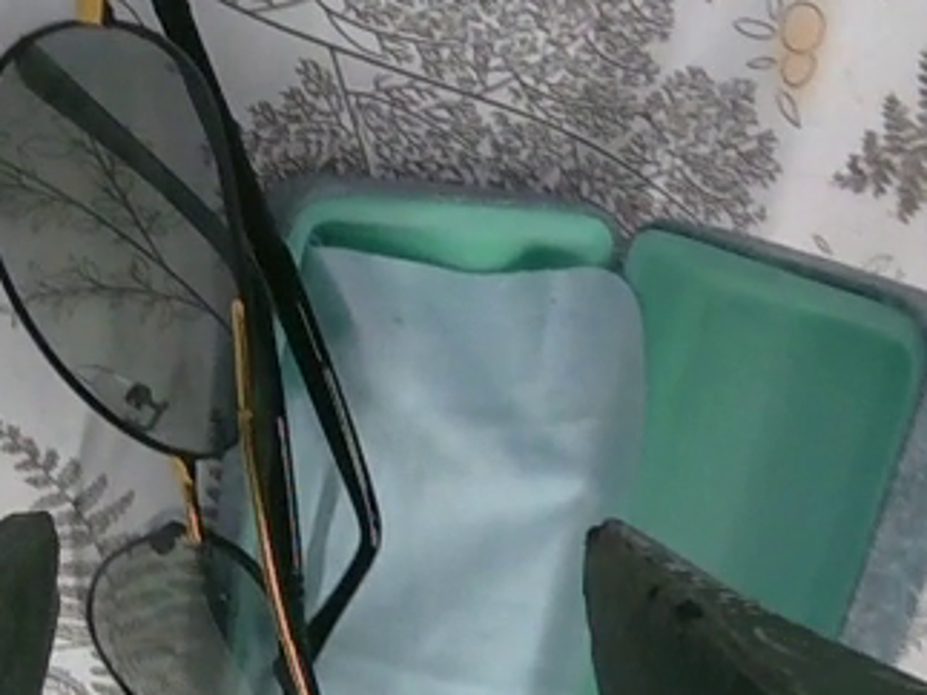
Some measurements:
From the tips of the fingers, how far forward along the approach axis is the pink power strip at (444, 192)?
not in frame
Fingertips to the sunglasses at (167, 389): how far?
6.0 cm
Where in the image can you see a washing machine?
no washing machine visible
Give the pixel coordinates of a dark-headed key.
dark-headed key not visible
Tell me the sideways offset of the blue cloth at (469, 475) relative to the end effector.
2.8 cm to the right
